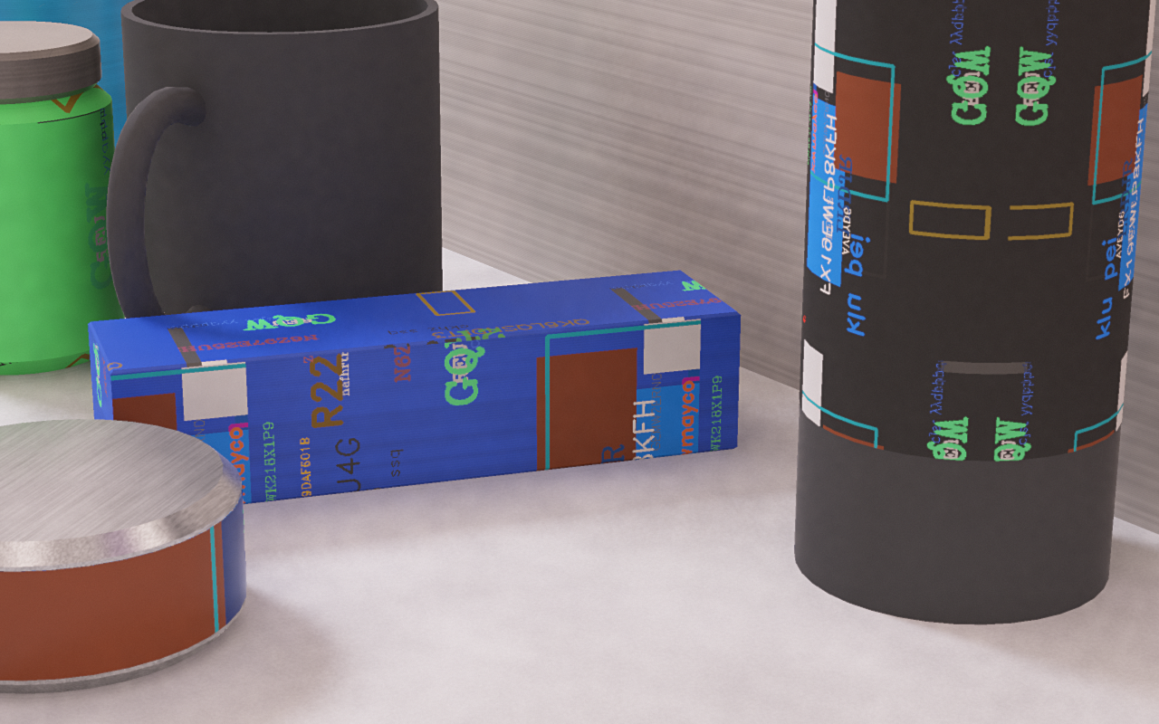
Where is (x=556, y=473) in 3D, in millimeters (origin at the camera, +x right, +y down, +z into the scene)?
(-6, 30, 624)

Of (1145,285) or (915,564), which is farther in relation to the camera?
(1145,285)

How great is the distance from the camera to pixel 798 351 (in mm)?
688

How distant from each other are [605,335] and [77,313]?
0.177 m

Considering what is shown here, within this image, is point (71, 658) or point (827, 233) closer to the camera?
point (71, 658)

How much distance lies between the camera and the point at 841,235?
0.522m

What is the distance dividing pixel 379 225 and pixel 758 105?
117 millimetres

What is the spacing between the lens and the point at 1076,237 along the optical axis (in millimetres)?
509

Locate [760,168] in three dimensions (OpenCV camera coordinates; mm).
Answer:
(53, -57, 688)

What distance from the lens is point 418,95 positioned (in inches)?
26.09

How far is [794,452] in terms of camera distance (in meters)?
0.641

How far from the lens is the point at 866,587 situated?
1.769 ft

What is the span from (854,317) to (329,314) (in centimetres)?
16.5

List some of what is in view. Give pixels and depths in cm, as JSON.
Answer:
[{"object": "box", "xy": [434, 382], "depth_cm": 60.8}]

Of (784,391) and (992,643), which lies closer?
(992,643)

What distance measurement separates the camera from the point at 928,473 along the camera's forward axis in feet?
1.717

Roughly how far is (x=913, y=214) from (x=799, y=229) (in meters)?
0.171

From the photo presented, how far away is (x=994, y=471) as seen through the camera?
0.521 m
